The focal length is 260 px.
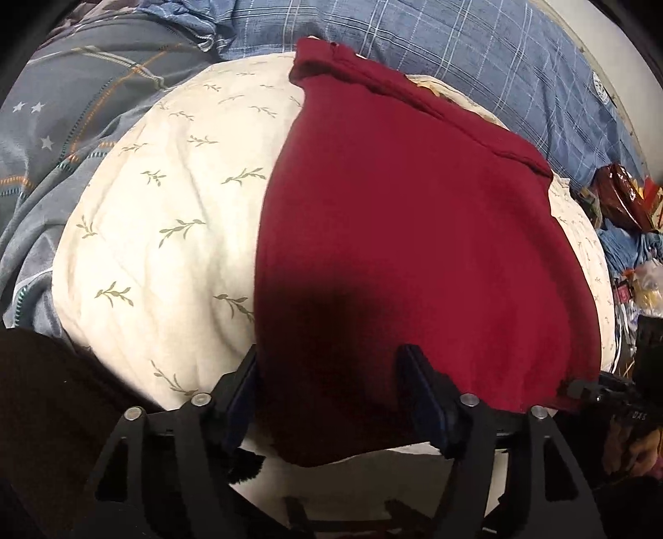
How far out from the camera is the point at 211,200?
0.434 ft

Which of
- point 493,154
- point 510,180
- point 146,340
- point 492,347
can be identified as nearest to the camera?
point 146,340

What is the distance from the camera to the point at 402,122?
209 mm

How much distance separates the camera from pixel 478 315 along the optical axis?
0.482 ft

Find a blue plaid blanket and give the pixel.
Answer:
[476, 62]

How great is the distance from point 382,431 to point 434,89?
513 mm

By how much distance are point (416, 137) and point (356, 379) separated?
212 mm

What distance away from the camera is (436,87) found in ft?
1.142

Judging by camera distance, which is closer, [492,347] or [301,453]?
[301,453]

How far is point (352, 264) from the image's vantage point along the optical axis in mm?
131

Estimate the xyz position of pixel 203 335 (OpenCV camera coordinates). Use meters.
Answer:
(-0.062, 0.025, 0.108)

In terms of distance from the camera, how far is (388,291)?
132mm

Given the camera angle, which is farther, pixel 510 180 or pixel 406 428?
pixel 510 180

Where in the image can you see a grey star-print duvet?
[74, 108]

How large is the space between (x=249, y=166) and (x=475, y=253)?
0.554 feet

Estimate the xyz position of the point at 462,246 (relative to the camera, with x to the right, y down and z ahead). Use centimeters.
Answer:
(9.0, -2.6, 16.4)

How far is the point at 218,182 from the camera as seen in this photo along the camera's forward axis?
0.139 metres

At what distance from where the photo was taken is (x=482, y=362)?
138mm

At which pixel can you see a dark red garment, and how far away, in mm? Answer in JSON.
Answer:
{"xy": [406, 231], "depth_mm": 152}

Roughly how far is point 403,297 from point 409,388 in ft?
0.169
